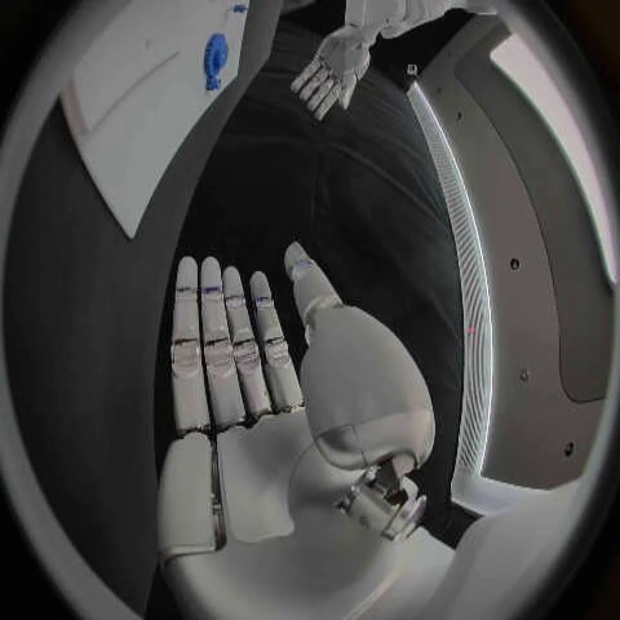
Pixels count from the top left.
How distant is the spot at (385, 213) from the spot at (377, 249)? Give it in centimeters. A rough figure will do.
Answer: 21 centimeters
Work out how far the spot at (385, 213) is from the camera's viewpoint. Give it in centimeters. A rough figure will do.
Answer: 82 centimeters
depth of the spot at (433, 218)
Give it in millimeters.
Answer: 958 millimeters
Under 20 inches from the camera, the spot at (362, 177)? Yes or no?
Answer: no
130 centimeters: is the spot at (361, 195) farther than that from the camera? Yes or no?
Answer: no
